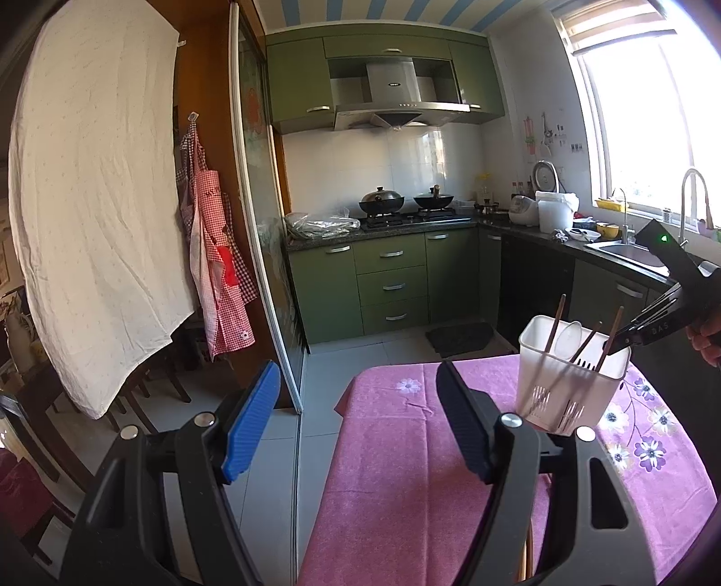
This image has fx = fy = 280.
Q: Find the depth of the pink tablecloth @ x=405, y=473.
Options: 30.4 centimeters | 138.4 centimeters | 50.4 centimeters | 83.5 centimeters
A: 30.4 centimeters
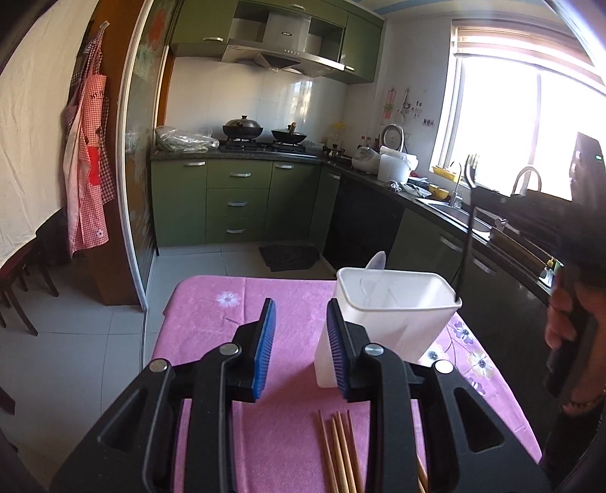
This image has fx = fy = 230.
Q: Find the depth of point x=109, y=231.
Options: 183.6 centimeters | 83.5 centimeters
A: 83.5 centimeters
